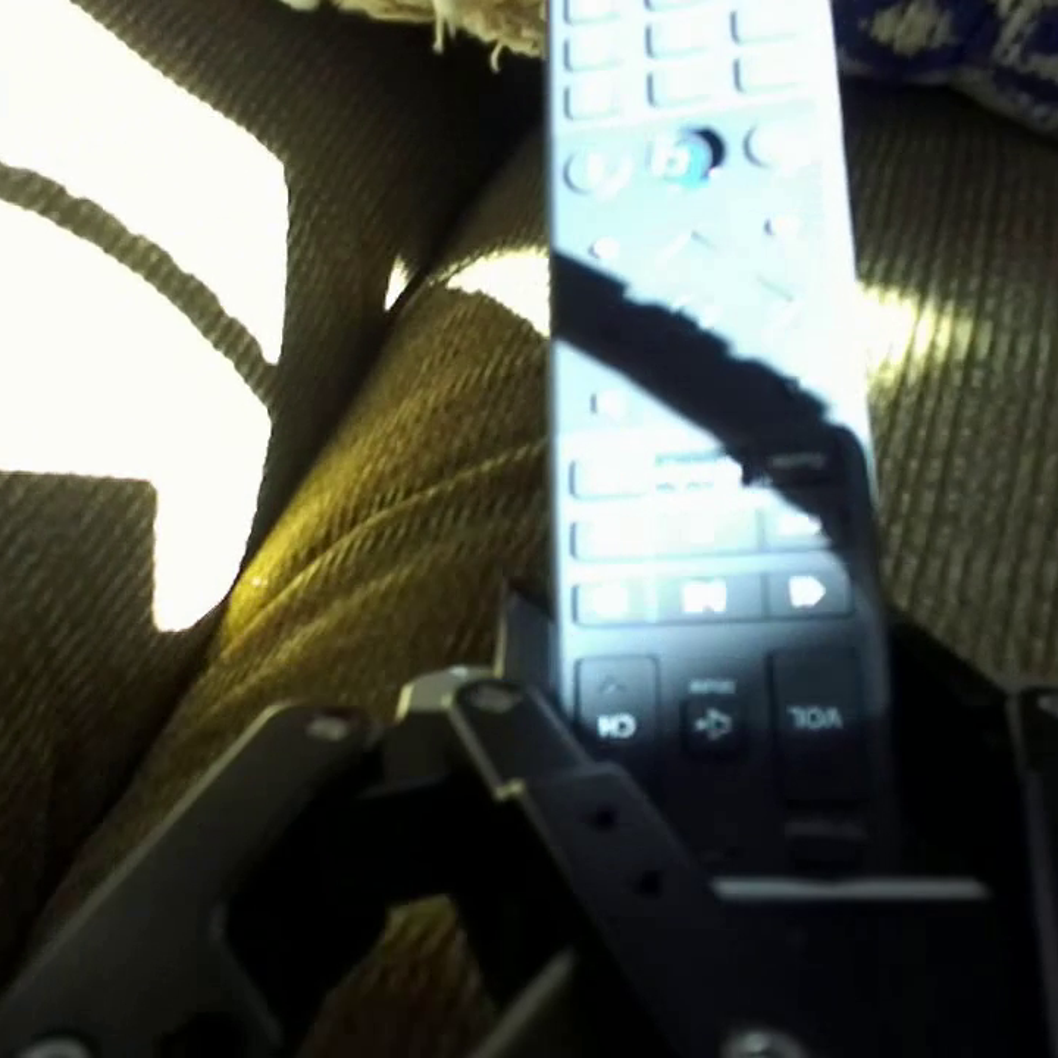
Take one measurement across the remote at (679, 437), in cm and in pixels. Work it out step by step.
Real size ~ 4.3 cm
Edge pixels: (552, 442), (868, 430)
Size in pixels = sqrt((868 - 552)**2 + (442 - 430)**2) = 316 px
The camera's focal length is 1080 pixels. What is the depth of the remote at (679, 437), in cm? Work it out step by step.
Depth = focal length * real size / size in pixels = 1080 * 4.3 / 316 = 14.7 cm
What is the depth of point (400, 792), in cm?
11.6
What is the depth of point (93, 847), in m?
0.21
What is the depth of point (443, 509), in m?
0.21
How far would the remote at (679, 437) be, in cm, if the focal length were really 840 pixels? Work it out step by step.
Depth = focal length * real size / size in pixels = 840 * 4.3 / 316 = 11.4 cm
